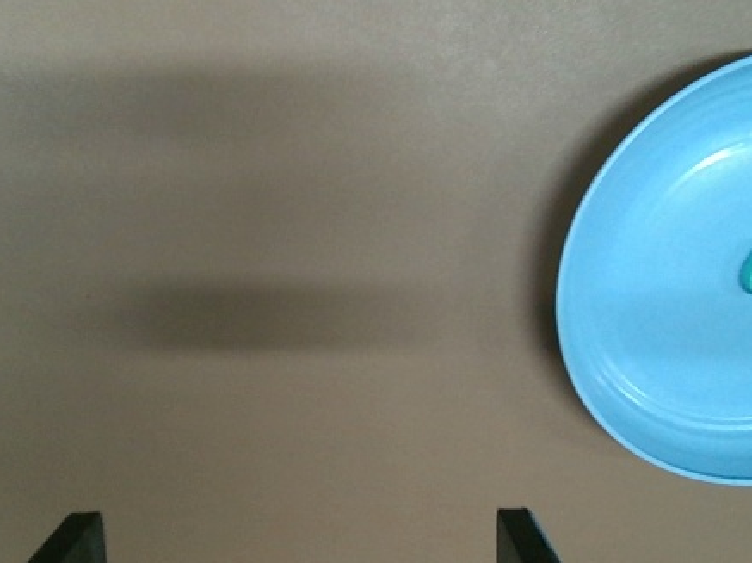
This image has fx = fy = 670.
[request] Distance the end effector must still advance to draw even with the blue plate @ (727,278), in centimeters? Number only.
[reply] 14.0
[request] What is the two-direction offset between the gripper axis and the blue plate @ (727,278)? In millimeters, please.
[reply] right by 185; up by 43
